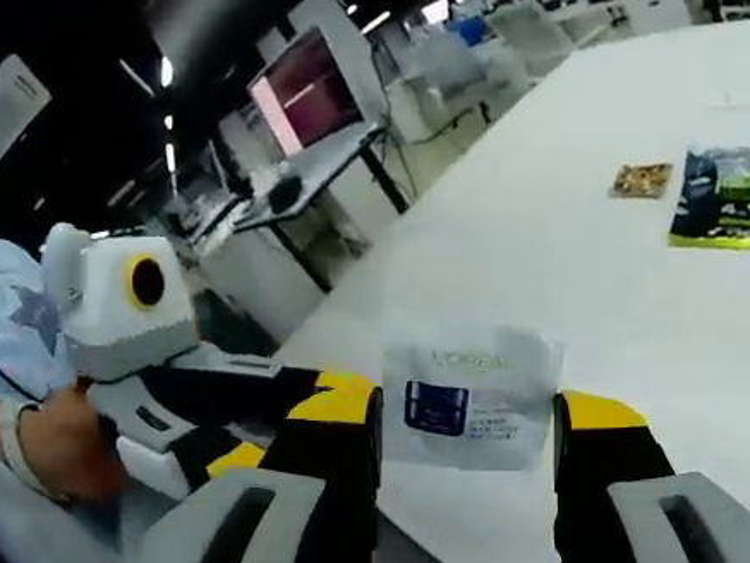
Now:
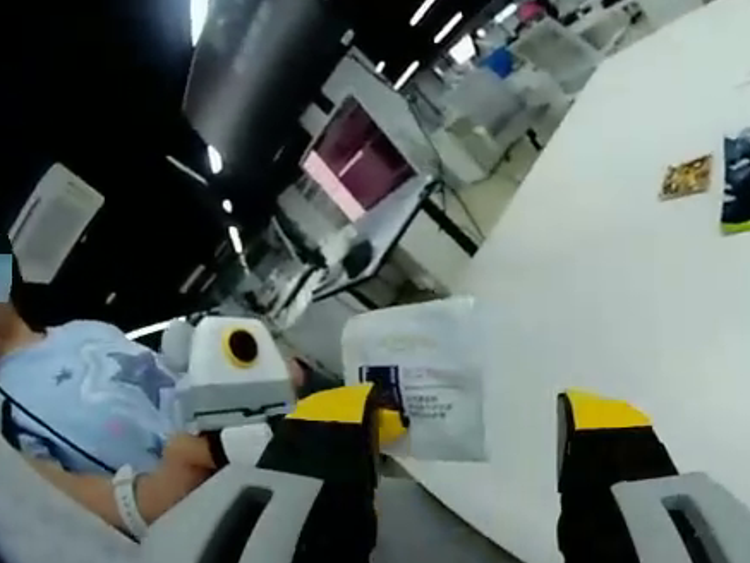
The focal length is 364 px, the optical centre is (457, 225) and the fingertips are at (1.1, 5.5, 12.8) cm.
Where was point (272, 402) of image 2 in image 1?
[176, 350]
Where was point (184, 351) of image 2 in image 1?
[71, 271]
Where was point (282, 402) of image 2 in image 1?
[187, 349]
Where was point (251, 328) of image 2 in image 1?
[159, 258]
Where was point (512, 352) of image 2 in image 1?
[426, 318]
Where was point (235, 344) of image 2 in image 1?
[140, 278]
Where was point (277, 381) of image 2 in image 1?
[181, 324]
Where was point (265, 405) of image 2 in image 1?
[168, 355]
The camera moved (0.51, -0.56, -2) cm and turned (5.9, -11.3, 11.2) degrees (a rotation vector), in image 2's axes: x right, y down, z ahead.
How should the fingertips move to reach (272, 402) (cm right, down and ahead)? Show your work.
Same point in image 1: (176, 350)
Lens distortion: too large to triangulate
Depth by eye ≈ 19.0 cm
Right of the camera ≈ -11.8 cm
Down from the camera ≈ 11.3 cm
Offset = (right, down, depth) − fingertips = (-11.8, 11.3, 19.0) − (1.1, 5.5, 12.8) = (-12.9, 5.8, 6.2) cm
Between the fingers? no
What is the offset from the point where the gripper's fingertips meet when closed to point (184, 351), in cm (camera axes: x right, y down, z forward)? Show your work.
Same point in image 1: (71, 271)
Lens distortion: too large to triangulate
Depth by eye ≈ 17.5 cm
Right of the camera ≈ -17.6 cm
Down from the camera ≈ 8.1 cm
Offset = (right, down, depth) − fingertips = (-17.6, 8.1, 17.5) − (1.1, 5.5, 12.8) = (-18.7, 2.6, 4.7) cm
Between the fingers? no
